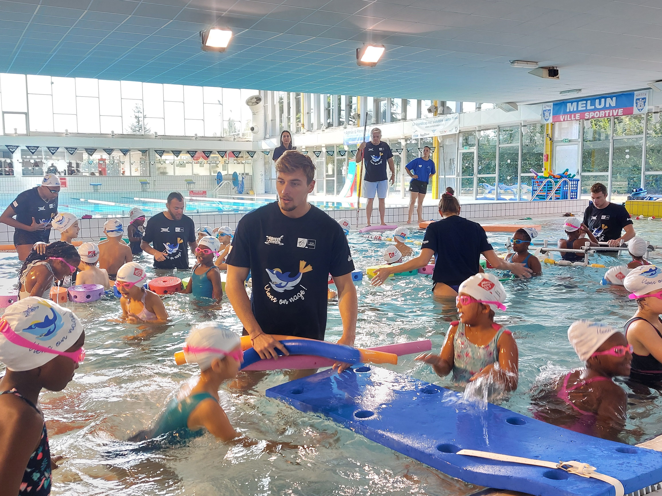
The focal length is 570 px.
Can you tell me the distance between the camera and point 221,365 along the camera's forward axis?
8.68ft

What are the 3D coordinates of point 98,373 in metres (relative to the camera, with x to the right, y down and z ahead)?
(-1.70, 0.92, 4.20)

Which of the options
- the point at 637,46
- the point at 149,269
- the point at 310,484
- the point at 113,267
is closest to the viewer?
the point at 310,484

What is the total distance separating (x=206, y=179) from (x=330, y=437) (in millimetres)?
34418

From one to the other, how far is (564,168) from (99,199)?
22416 millimetres

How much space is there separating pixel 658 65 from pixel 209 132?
91.2ft

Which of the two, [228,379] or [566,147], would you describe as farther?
[566,147]

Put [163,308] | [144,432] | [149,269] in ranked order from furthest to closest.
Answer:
[149,269], [163,308], [144,432]

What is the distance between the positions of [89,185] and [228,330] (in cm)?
3272

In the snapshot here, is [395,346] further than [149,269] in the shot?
No

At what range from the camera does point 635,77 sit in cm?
1426

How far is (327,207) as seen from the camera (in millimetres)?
18750

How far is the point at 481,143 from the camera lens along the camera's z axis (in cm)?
2267

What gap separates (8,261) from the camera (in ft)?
32.0

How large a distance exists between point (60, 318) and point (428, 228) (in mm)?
3847

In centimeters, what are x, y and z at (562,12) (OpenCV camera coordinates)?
(347, -354, 861)

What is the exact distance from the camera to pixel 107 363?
14.6 feet

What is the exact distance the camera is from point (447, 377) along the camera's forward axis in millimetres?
3818

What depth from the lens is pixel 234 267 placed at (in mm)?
3174

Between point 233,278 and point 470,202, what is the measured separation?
1927 cm

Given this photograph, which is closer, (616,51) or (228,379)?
(228,379)

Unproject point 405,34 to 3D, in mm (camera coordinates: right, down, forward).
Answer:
(1270, -3648, 9797)

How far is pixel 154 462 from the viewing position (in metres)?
2.72
